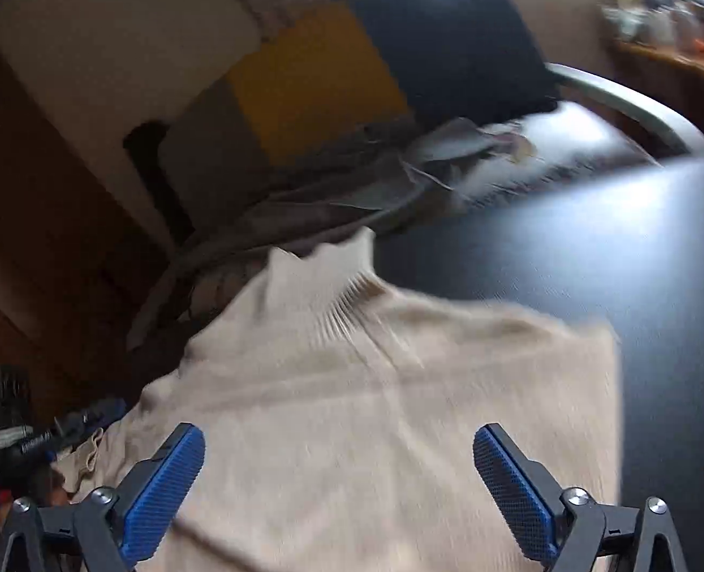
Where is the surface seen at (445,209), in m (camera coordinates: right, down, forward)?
(0.155, -0.128, 0.529)

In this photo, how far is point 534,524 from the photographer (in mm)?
58

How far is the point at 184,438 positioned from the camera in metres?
0.092

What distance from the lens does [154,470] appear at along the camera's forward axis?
0.070 m

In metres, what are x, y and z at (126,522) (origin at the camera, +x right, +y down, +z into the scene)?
(-0.050, 0.051, 0.047)

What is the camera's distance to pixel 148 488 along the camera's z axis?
6.2cm

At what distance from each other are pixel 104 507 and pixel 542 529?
10.6 cm

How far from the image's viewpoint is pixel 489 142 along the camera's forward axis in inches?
21.52

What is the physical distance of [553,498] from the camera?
60 millimetres

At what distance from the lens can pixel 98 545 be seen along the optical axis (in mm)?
36

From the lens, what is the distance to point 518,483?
0.072 meters

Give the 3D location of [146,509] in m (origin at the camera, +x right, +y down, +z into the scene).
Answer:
(-0.051, 0.054, 0.057)

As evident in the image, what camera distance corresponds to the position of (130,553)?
43 mm
